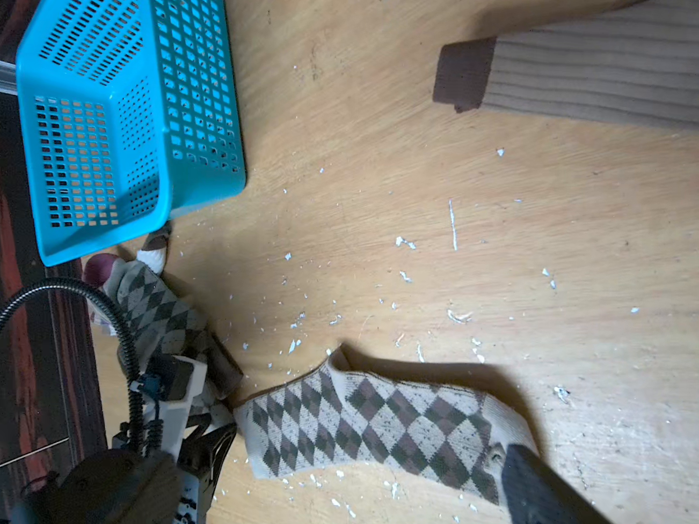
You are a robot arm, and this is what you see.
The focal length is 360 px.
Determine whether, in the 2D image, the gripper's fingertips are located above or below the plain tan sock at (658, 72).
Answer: below
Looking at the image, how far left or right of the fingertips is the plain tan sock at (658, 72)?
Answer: 154 mm right
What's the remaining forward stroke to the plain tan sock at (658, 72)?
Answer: about 129 mm
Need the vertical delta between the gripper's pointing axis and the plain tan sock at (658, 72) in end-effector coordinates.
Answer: 87 mm up
